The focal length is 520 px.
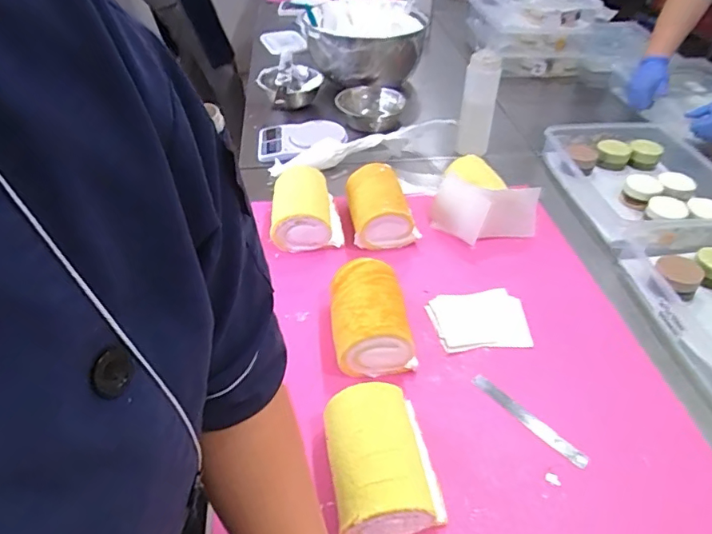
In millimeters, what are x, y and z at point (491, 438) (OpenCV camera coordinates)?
(169, 214, 644)

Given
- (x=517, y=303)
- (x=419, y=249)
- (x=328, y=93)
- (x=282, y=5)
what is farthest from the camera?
(x=282, y=5)

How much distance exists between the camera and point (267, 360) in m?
0.389

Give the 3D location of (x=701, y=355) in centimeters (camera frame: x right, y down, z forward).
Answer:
(47.8, 12.2, 71.6)

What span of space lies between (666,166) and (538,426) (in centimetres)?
70.6

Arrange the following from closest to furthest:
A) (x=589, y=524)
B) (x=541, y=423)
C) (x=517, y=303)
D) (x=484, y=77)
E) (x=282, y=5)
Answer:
(x=589, y=524) < (x=541, y=423) < (x=517, y=303) < (x=484, y=77) < (x=282, y=5)

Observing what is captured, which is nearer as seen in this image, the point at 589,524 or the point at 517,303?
the point at 589,524

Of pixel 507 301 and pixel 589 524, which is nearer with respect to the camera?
pixel 589 524

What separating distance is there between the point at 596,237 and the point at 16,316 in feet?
3.036

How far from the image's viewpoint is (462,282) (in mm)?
841

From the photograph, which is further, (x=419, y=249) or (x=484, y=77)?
(x=484, y=77)

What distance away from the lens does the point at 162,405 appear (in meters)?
0.248

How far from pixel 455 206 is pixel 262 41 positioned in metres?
0.999

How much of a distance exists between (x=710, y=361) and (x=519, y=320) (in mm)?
253

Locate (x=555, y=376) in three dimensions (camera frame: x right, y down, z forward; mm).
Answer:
(274, 150, 708)

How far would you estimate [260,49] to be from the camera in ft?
5.288

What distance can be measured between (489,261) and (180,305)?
0.706m

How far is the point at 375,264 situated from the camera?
0.756 m

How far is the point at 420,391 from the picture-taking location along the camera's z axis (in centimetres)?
69.8

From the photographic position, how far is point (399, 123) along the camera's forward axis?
3.818 ft

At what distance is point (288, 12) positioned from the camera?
1747 millimetres

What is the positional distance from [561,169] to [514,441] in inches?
25.37

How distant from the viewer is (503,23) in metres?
1.388
